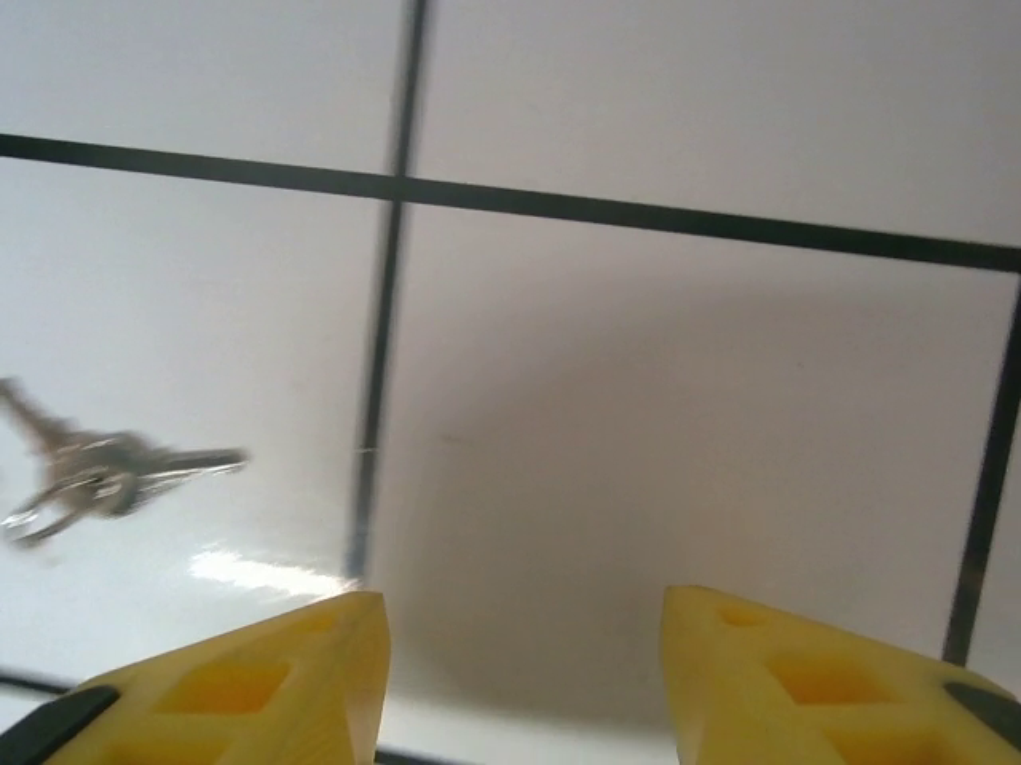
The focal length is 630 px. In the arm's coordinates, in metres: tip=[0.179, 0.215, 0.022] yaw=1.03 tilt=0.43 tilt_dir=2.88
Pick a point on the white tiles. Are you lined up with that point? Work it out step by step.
White tiles: pixel (686, 399)
Spot straight below the gripper: (533, 587)
Error right in the picture ≈ 0.025 m
Error up in the picture ≈ 0.032 m
Picture right, in the arm's axes = (cos(yaw), sin(yaw)) = (cos(1.03), sin(1.03)) = (0.515, 0.857)
Picture up, in the arm's axes = (-sin(yaw), cos(yaw)) = (-0.857, 0.515)
Move = error right × picture right + error up × picture up = 0.025 × (0.515, 0.857) + 0.032 × (-0.857, 0.515) = (-0.015, 0.038) m
Goal = tip + move = (0.179, 0.215) + (-0.015, 0.038) = (0.164, 0.253) m
Distance to move = √((-0.015)² + 0.038²) = 0.041 m
Lined up (within 0.02 m)? 0.041 ≥ 0.02, so no
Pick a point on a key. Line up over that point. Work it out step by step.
Key: pixel (120, 470)
Spot straight below the gripper: (533, 587)
Error right in the picture ≈ -0.075 m
Error up in the picture ≈ 0.020 m
Picture right, in the arm's axes = (cos(yaw), sin(yaw)) = (cos(1.03), sin(1.03)) = (0.515, 0.857)
Picture up, in the arm's axes = (-sin(yaw), cos(yaw)) = (-0.857, 0.515)
Move = error right × picture right + error up × picture up = -0.075 × (0.515, 0.857) + 0.020 × (-0.857, 0.515) = (-0.056, -0.054) m
Goal = tip + move = (0.179, 0.215) + (-0.056, -0.054) = (0.123, 0.161) m
Distance to move = √((-0.056)² + (-0.054)²) = 0.078 m
Already lined up (within 0.02 m)? 0.078 ≥ 0.02, so no
